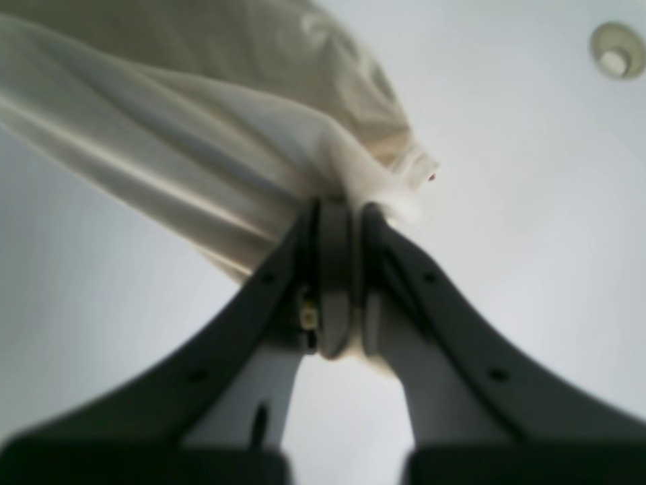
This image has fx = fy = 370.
Operator: From the camera, how far is the surface at 394,42?
Robot: 33.2 cm
Operator: Could you estimate how far the surface at 612,269 is from the camera?
Robot: 35.3 cm
Operator: What depth would a depth sensor at the camera report for the surface at 553,158?
Robot: 34.7 cm
Operator: Estimate the real-world distance between the surface at 623,31 and the surface at 623,71.
Robot: 4.3 cm
Operator: What is the distance between the surface at 553,158 and the surface at 620,102, measured point to point?
Robot: 10.5 cm
